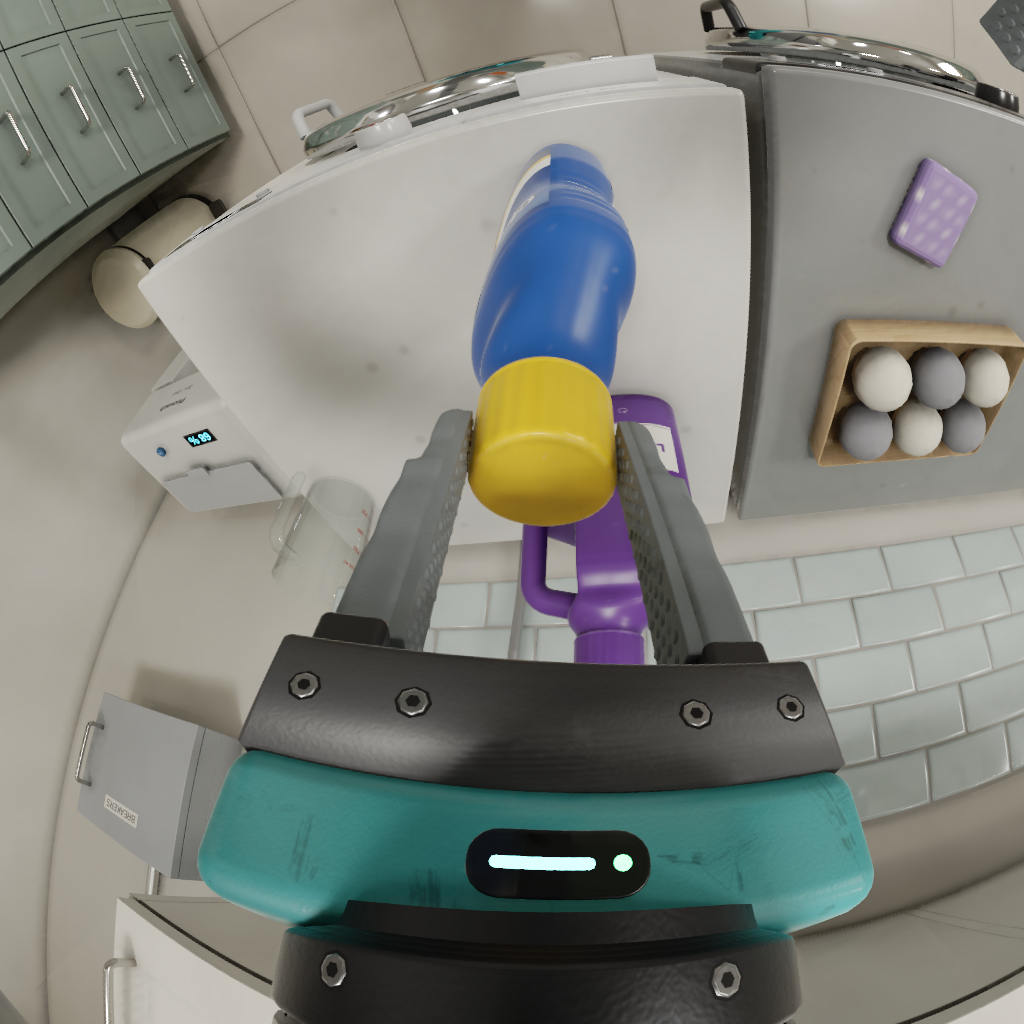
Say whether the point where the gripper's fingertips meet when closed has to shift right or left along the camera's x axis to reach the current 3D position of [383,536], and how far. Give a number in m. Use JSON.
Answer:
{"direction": "left", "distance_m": 0.039}

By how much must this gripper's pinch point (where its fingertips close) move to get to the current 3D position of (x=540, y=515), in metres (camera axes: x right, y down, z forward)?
(-0.001, 0.028, 0.001)

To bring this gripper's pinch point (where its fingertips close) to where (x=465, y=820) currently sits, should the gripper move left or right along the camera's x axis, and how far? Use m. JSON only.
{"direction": "left", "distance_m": 0.016}

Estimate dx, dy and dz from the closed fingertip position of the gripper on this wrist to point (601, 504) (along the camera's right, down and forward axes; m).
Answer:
(0.019, 0.024, -0.007)

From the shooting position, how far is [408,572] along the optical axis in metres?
0.093

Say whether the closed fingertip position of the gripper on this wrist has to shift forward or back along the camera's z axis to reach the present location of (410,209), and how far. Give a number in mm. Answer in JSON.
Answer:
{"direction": "forward", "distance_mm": 162}

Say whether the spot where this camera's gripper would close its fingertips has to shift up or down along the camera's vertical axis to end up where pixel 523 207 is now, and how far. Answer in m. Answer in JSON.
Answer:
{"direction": "up", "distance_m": 0.115}

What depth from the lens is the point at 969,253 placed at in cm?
25.8

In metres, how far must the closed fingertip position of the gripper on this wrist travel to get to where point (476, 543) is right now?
0.623

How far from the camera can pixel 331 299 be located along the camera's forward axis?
1.315ft

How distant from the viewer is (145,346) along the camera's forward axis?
108.5 centimetres

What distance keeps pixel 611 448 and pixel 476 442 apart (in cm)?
4.2

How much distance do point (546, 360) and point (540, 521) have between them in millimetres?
56

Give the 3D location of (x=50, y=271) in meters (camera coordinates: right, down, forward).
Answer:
(-1.182, -0.616, 0.703)

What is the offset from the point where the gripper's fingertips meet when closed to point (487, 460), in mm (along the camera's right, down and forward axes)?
(-19, 11, -20)

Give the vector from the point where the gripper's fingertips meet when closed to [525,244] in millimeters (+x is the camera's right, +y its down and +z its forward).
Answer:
(-6, -80, 5)

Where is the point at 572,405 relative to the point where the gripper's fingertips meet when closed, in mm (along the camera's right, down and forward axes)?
(7, -6, -23)

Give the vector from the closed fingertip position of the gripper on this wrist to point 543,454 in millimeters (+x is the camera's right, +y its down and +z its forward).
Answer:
(-2, 9, -24)

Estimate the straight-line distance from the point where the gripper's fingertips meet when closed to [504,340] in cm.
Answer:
3.9
